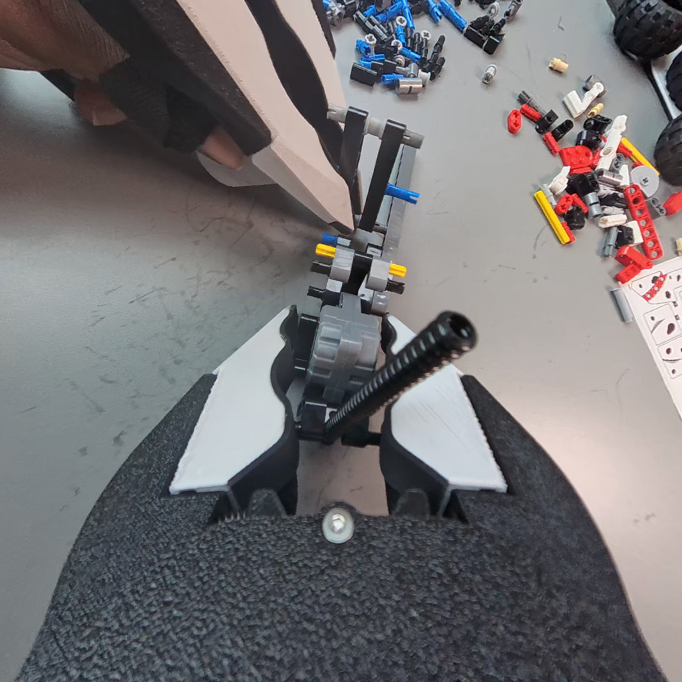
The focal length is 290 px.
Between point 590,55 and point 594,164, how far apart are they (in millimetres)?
100

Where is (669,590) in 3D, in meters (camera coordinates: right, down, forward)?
(0.199, 0.151, 0.174)

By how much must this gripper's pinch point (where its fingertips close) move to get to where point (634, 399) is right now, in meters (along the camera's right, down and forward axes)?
(0.194, 0.053, 0.036)

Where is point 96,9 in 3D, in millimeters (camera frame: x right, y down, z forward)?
(-60, -81, 70)

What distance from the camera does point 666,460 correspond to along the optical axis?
0.187 metres

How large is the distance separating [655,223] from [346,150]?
250 mm

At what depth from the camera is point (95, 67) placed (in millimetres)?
90

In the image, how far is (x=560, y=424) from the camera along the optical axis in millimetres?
177

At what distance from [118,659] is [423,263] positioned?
18.2 centimetres

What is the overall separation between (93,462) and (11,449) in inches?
1.30

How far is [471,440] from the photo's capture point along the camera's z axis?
72 millimetres

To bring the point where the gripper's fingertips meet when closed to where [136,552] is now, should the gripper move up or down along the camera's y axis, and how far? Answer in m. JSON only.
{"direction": "down", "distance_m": 0.052}

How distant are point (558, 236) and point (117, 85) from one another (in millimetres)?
243

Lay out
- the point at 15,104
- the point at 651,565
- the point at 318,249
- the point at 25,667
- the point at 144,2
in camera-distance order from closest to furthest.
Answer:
the point at 25,667 < the point at 144,2 < the point at 318,249 < the point at 15,104 < the point at 651,565

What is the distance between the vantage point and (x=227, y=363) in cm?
9.7

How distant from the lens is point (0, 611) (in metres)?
0.117

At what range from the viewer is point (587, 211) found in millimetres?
201

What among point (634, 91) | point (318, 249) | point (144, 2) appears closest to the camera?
point (144, 2)

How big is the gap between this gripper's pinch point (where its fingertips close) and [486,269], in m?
0.102

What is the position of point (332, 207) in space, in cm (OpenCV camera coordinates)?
(-0.4, -6.3, 13.6)

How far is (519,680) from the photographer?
0.120 feet

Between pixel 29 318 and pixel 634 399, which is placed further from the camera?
pixel 634 399

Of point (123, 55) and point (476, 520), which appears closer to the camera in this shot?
point (476, 520)

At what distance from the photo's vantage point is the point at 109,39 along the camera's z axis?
8.4 centimetres

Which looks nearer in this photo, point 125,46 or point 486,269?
point 125,46

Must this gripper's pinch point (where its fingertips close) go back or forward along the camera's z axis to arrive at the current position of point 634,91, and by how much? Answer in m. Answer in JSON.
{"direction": "forward", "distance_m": 0.076}

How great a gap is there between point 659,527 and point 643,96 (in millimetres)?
320
